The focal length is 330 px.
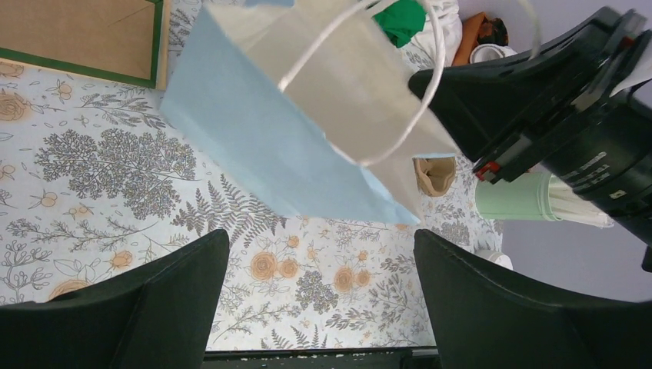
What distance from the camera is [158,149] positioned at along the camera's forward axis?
398 mm

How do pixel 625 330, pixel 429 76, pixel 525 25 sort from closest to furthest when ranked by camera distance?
pixel 625 330 → pixel 429 76 → pixel 525 25

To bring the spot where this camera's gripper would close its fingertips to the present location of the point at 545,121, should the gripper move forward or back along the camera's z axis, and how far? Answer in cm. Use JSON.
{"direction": "forward", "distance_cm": 3.8}

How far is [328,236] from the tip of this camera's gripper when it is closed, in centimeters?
38.8

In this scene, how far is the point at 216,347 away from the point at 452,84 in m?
0.410

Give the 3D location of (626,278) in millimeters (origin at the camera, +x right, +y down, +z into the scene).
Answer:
(632, 192, 693)

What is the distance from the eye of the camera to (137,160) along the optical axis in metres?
0.384

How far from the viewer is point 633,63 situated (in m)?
0.156

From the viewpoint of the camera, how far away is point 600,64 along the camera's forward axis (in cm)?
15.8

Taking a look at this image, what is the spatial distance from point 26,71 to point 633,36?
49.1 centimetres

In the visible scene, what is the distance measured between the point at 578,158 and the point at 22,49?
481 mm

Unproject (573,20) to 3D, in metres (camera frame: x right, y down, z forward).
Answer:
(0.538, -0.368, 0.716)

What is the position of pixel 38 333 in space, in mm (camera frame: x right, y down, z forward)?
(-45, 23, 51)

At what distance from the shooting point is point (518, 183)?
714mm

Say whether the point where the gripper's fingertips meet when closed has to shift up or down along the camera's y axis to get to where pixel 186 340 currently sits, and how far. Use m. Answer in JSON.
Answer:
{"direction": "down", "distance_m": 0.029}

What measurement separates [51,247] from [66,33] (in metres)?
0.223

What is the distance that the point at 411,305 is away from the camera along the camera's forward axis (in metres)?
0.634

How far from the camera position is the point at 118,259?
0.368m

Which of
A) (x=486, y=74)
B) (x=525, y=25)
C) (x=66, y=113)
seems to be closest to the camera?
(x=486, y=74)

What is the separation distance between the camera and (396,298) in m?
0.612

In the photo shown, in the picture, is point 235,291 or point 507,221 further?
point 507,221

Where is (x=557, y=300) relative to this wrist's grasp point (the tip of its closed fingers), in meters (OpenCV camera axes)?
(0.047, 0.003, -0.086)

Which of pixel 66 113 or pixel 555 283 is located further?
pixel 555 283

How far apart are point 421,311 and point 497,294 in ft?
2.069

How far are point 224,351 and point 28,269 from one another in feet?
0.768

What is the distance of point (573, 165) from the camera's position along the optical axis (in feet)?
0.619

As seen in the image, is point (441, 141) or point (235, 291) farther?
point (235, 291)
